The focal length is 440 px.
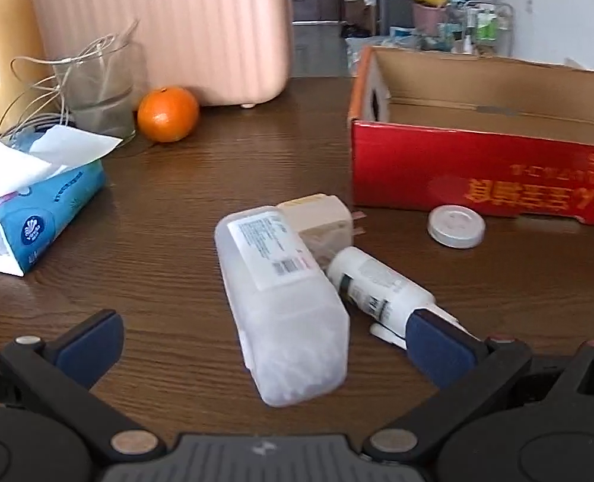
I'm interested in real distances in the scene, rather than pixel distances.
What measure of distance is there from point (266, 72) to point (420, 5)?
7.825 ft

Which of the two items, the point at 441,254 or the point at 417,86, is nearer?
the point at 441,254

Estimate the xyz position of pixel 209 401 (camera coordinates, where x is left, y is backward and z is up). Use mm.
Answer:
(43, -211, -82)

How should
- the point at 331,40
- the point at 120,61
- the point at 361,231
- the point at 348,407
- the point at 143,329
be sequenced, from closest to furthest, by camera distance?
the point at 348,407 < the point at 143,329 < the point at 361,231 < the point at 120,61 < the point at 331,40

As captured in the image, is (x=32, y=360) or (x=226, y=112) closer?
(x=32, y=360)

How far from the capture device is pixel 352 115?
0.299 meters

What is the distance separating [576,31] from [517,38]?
1.835 ft

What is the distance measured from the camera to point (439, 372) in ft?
0.381

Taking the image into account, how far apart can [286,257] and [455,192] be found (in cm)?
16.9

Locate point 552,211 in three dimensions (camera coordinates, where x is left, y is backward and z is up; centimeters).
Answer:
(-19.8, -30.2, 1.9)

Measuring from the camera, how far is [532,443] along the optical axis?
0.058 m

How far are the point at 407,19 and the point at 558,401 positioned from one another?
3.058 m

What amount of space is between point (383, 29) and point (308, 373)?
3.110 metres

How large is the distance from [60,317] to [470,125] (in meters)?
0.429

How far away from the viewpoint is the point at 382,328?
0.771 feet

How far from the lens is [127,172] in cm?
39.9

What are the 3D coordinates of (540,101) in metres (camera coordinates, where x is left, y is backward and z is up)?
(-0.294, -0.454, 0.159)

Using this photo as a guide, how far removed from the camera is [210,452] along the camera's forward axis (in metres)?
0.059

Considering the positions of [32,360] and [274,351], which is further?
[274,351]

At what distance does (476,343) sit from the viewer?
10.4cm

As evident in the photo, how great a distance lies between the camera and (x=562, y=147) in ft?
0.870

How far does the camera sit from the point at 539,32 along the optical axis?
1464 millimetres

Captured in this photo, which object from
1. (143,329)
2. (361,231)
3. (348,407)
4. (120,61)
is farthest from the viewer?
(120,61)
